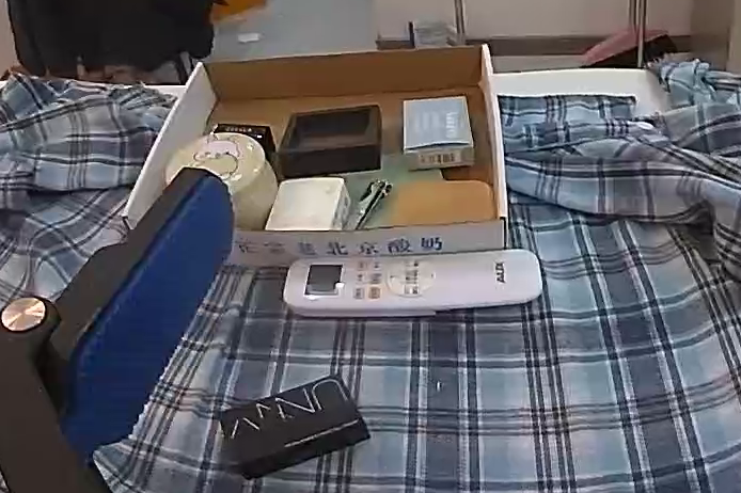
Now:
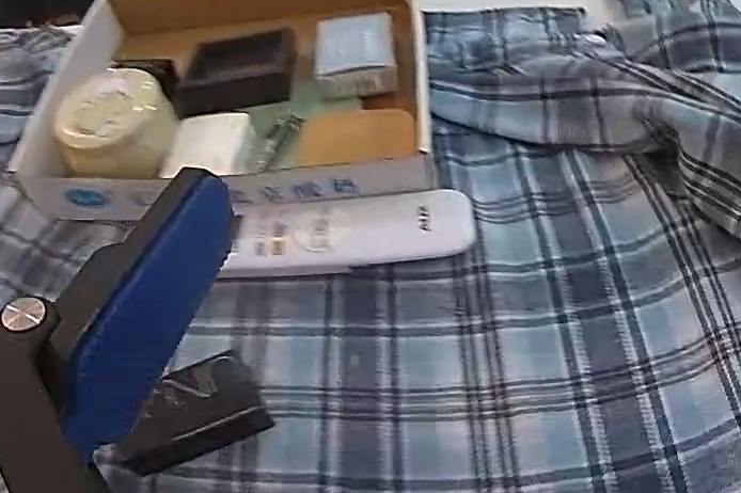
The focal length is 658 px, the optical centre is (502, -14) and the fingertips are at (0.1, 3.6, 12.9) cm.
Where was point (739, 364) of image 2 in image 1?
out of view
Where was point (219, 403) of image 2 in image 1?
[322, 419]
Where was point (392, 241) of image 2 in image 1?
[472, 290]
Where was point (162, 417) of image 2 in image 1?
[269, 430]
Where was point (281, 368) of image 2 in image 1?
[375, 391]
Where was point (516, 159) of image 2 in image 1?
[576, 226]
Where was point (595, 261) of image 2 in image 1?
[641, 311]
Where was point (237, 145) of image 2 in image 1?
[334, 206]
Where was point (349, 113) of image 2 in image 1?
[432, 182]
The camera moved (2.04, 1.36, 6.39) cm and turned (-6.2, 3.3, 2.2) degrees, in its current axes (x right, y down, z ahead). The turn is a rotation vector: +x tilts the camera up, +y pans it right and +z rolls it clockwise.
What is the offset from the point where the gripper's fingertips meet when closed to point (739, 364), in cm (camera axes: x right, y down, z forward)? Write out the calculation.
Match in image 1: out of view, so can't triangulate
Estimated depth ≈ 22.6 cm
Right of the camera ≈ 9.8 cm
Down from the camera ≈ 15.6 cm
Offset = (right, down, depth) - fingertips = (9.8, 15.6, 22.6) - (0.1, 3.6, 12.9) = (9.7, 12.0, 9.7) cm
Between the fingers? no
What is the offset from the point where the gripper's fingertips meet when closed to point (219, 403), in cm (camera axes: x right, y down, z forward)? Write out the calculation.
Match in image 1: (322, 419)
Lens distortion: too large to triangulate
Estimated depth ≈ 20.2 cm
Right of the camera ≈ -11.1 cm
Down from the camera ≈ 16.4 cm
Offset = (right, down, depth) - fingertips = (-11.1, 16.4, 20.2) - (0.1, 3.6, 12.9) = (-11.2, 12.8, 7.3) cm
Between the fingers? no
